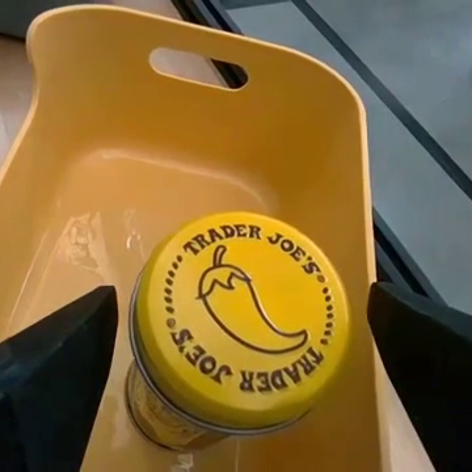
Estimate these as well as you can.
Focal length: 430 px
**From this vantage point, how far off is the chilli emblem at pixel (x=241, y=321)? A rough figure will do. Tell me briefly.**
Approximately 9 cm.

